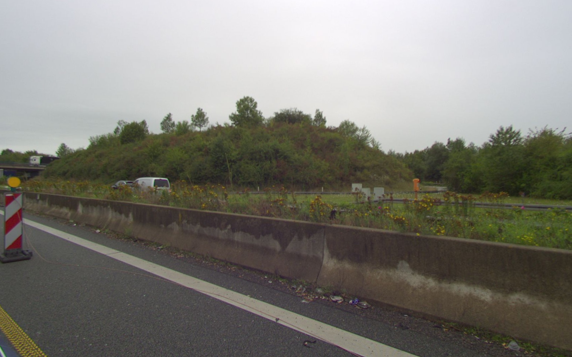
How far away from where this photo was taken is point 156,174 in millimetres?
63217

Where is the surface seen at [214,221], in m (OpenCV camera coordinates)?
(-1.30, 0.75, 6.33)

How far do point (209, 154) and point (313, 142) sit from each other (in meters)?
20.7

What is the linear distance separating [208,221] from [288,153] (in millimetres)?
55578

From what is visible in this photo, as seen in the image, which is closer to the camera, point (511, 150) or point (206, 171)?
point (511, 150)

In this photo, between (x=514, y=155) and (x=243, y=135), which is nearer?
(x=514, y=155)

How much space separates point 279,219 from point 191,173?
54751mm

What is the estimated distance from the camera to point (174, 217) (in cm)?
729

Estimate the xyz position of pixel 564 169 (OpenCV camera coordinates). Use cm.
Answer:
(2555, -81, 3312)

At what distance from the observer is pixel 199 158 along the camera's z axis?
59.7m

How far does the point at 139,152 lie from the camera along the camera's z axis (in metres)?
71.1

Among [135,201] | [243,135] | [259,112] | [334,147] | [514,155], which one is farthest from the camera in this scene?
[259,112]

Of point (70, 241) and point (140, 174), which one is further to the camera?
point (140, 174)

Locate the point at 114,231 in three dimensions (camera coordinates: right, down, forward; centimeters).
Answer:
(-425, 129, 862)

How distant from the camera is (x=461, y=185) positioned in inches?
1734

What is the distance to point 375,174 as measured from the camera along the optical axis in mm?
66949

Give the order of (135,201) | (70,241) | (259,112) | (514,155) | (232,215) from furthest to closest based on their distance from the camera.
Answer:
(259,112) > (514,155) > (135,201) > (70,241) > (232,215)

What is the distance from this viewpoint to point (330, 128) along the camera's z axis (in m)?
79.1

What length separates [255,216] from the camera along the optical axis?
613 centimetres

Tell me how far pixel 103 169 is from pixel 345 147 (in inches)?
2114

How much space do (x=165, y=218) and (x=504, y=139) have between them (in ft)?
131

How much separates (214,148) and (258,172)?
828 cm

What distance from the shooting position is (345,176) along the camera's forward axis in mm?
61346
